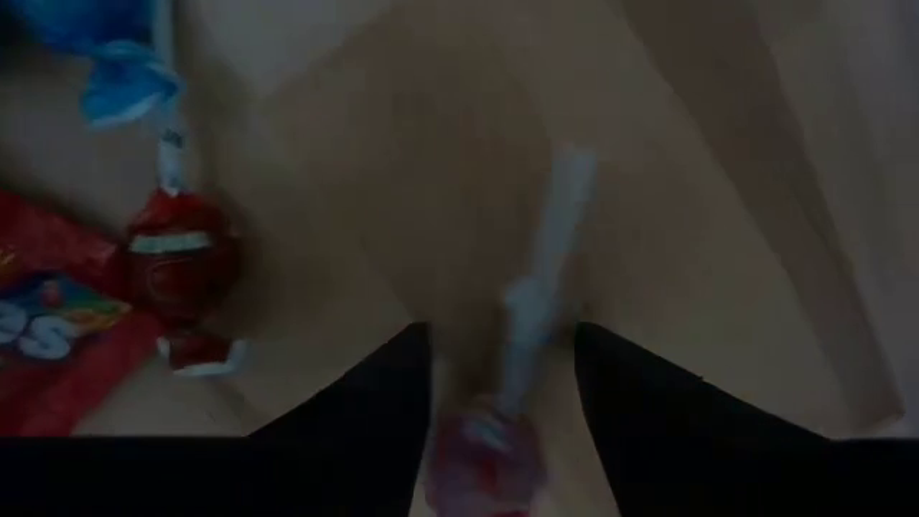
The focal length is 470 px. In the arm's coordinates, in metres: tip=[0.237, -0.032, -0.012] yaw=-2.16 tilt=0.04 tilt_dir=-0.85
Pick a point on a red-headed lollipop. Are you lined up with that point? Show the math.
Red-headed lollipop: at (481, 460)
Spot straight below the gripper: (507, 337)
Gap right in the picture ~ -0.007 m
Gap up in the picture ~ -0.026 m
Picture right, in the arm's axes = (cos(yaw), sin(yaw)) = (cos(-2.16), sin(-2.16)) = (-0.556, -0.831)
Picture up, in the arm's axes = (-sin(yaw), cos(yaw)) = (0.831, -0.556)
Move = gap right * picture right + gap up * picture up = -0.007 * (-0.556, -0.831) + (-0.026) * (0.831, -0.556) = (-0.018, 0.020) m
Goal = tip + move = (0.237, -0.032) + (-0.018, 0.020) = (0.219, -0.012) m
Distance to move = sqrt((-0.018)**2 + 0.020**2) = 0.027 m
Lined up (within 0.02 m)? 0.027 >= 0.02, so no
